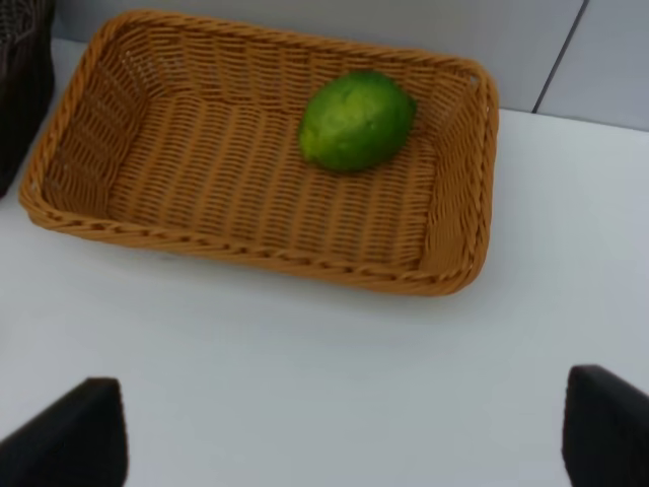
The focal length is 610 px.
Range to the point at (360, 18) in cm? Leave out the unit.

47.7

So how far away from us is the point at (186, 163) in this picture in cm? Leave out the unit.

48.3

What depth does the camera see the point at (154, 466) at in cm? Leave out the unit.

37.8

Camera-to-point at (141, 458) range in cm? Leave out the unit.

38.0

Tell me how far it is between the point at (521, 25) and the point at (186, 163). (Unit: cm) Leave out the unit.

27.6

